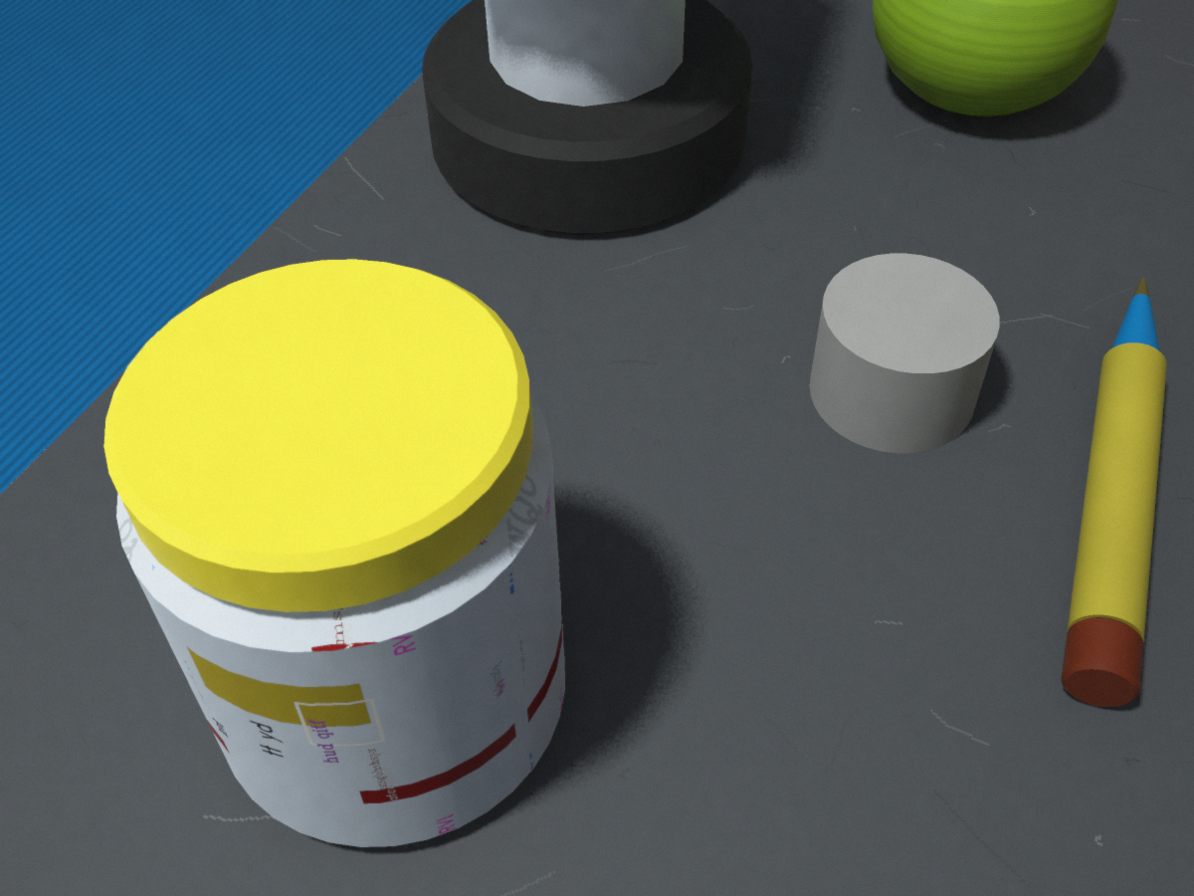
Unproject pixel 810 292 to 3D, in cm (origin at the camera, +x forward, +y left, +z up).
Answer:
(38.6, -6.4, 4.7)

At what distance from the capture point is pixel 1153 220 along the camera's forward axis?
0.405 meters

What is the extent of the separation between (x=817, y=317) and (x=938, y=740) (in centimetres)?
13.8

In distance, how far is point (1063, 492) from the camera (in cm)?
33.5

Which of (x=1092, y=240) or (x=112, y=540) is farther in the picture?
(x=1092, y=240)

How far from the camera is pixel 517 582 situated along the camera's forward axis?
0.228 metres

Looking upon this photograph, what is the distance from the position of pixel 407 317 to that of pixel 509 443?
0.036 m

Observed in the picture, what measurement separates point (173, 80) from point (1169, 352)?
1993 mm

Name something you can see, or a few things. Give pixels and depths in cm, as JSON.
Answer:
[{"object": "marker", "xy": [1117, 518], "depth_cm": 30.9}]

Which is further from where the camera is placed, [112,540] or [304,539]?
[112,540]

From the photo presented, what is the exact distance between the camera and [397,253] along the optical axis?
0.400 m

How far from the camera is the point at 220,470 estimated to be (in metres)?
0.210

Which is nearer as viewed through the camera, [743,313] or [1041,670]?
[1041,670]

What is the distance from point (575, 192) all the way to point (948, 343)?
0.405 feet

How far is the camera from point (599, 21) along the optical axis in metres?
0.369

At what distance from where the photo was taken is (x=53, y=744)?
29.1 centimetres

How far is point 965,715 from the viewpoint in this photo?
29.3cm

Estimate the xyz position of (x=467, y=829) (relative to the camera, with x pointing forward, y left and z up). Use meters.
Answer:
(0.277, 0.028, -0.082)
